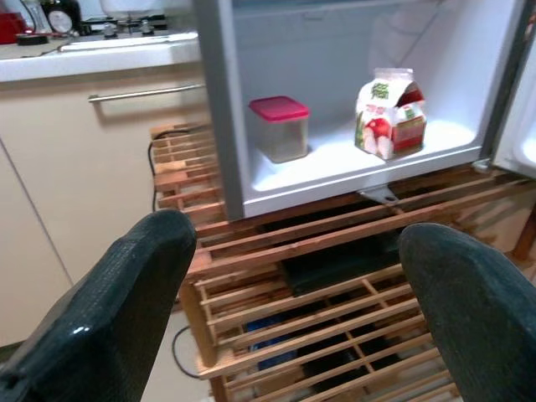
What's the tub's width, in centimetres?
About 7.4 centimeters.
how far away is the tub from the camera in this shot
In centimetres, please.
About 43.2 centimeters.
